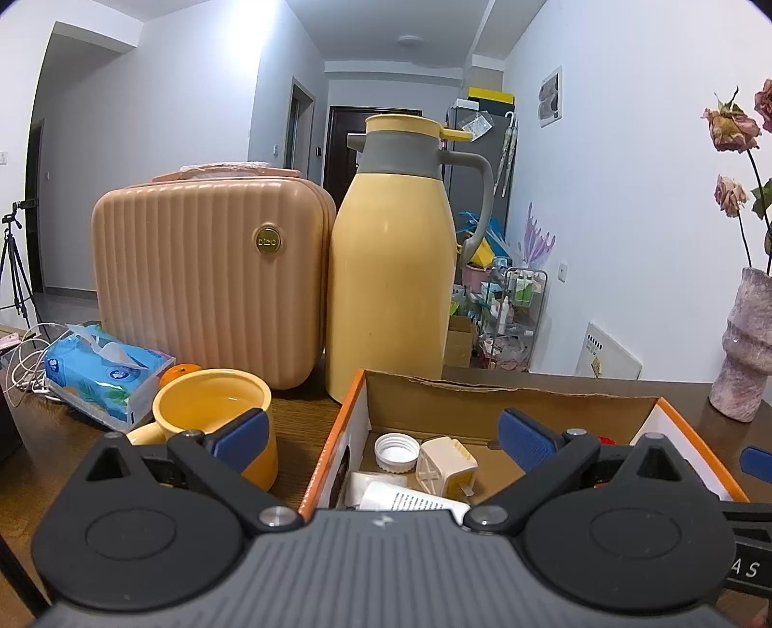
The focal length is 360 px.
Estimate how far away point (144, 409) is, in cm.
29.3
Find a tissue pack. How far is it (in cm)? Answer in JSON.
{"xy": [108, 378], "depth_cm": 26.6}
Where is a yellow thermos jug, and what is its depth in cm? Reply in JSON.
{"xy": [392, 245], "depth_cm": 33.2}
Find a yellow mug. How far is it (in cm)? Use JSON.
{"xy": [205, 400], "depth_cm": 27.8}
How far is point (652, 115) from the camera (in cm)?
82.8
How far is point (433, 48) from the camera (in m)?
3.02
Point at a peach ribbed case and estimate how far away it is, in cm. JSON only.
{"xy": [186, 284], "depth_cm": 34.2}
